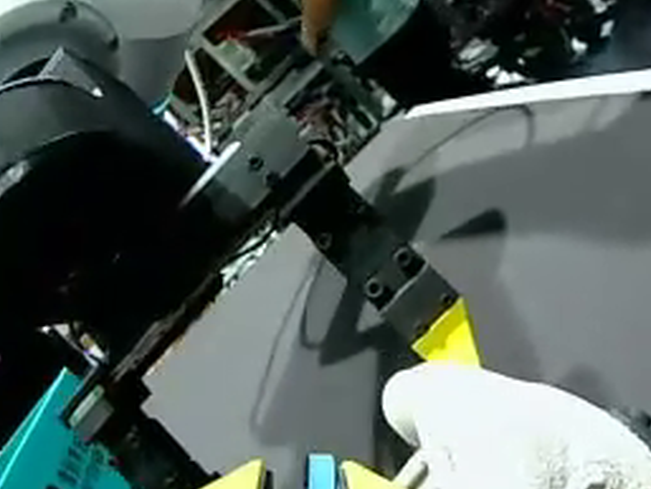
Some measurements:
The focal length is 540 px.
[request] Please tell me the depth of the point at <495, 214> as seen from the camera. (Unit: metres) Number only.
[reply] 0.400
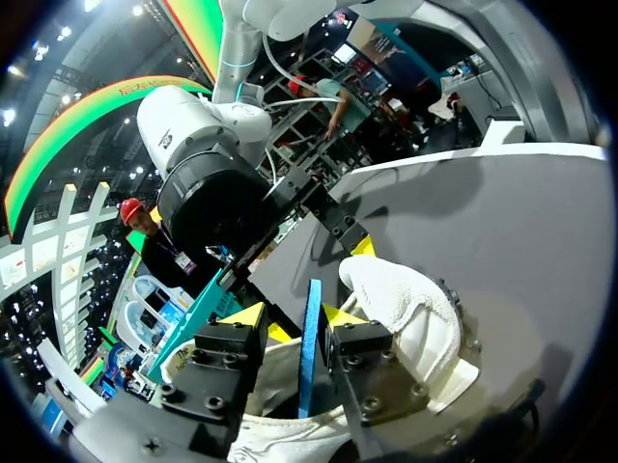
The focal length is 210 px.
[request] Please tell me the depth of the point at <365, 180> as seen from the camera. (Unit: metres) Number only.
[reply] 0.625
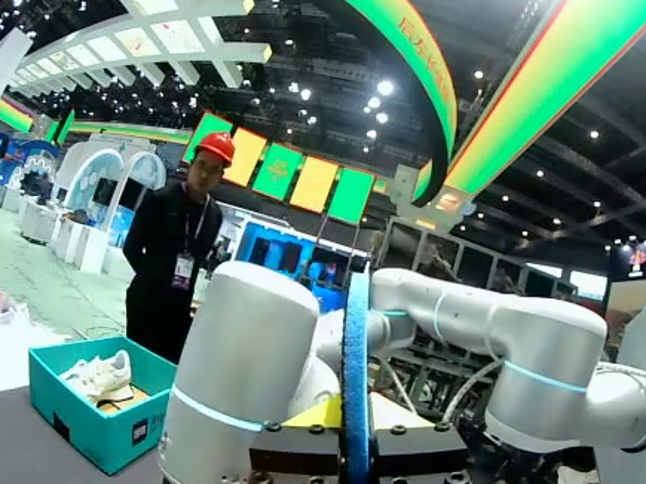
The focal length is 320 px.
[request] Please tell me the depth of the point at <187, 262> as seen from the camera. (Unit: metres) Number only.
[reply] 1.387
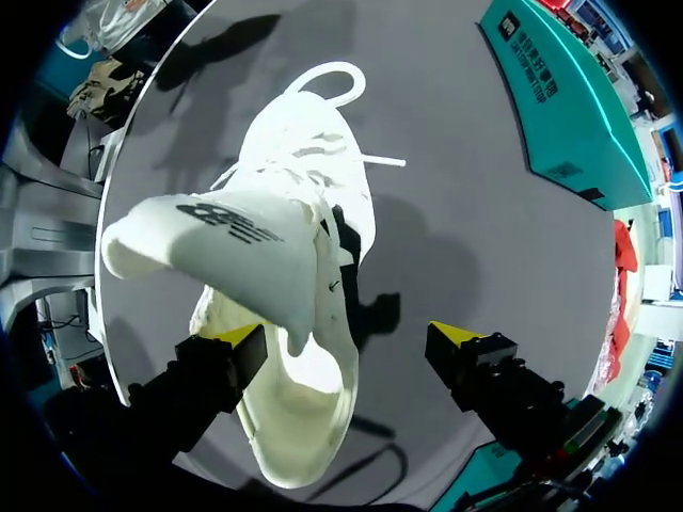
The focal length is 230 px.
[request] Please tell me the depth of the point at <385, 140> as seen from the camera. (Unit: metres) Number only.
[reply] 0.206
